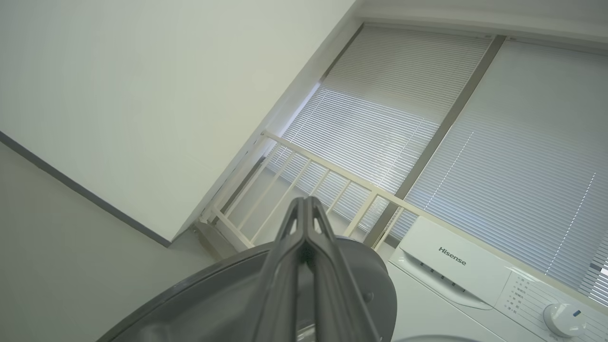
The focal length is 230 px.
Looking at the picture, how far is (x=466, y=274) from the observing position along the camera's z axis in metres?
0.437

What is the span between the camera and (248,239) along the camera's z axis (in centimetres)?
158.5

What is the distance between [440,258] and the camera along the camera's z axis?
0.460 m

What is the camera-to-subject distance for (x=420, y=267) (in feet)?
1.545

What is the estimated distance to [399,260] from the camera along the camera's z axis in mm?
485

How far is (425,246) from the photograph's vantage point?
0.478 m

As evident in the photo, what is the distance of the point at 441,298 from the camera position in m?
0.443

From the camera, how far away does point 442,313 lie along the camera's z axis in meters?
0.431
